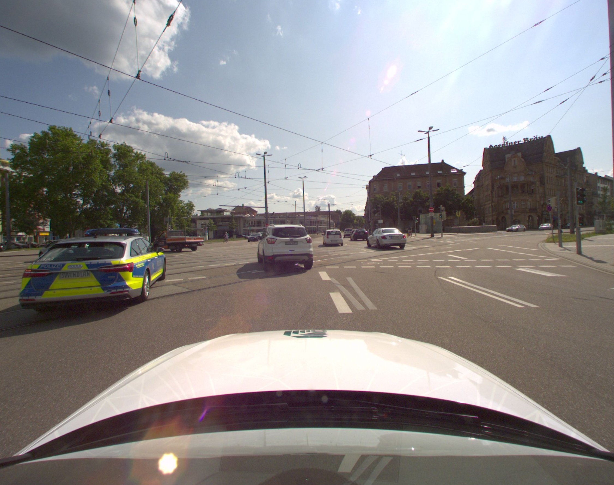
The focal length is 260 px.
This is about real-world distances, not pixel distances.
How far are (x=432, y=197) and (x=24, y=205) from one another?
7827cm

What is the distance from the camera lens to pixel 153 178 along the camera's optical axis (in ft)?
180

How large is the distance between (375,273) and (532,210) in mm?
82012

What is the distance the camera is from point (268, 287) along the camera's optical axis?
22.5 feet

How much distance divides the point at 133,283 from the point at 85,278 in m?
0.71

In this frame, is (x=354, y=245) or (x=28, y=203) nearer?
(x=354, y=245)

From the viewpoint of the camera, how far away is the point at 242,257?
15.4 metres

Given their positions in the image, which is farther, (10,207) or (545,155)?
(545,155)

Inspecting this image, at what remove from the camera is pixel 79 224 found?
2076 inches

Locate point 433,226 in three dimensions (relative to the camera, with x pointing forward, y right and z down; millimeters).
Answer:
(56274, 26733, -3476)

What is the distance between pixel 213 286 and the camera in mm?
7154

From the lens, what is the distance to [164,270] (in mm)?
8164

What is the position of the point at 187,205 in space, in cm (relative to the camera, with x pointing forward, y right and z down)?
(6414, -2961, -900)

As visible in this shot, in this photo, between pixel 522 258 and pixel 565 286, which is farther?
pixel 522 258

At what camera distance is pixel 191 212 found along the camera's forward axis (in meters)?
63.7

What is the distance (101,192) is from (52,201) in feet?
46.8

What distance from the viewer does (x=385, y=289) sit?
6.55 meters

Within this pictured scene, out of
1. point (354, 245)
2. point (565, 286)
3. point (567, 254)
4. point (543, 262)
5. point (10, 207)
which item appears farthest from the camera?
point (10, 207)

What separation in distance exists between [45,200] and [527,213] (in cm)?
10130

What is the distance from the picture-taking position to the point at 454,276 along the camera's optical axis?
26.6 ft

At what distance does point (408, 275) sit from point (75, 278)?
26.7ft

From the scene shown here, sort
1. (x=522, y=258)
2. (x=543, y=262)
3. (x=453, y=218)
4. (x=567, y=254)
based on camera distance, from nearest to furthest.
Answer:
(x=543, y=262), (x=522, y=258), (x=567, y=254), (x=453, y=218)

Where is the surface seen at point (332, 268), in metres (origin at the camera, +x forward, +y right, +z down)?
(9.93, 0.95, 0.94)
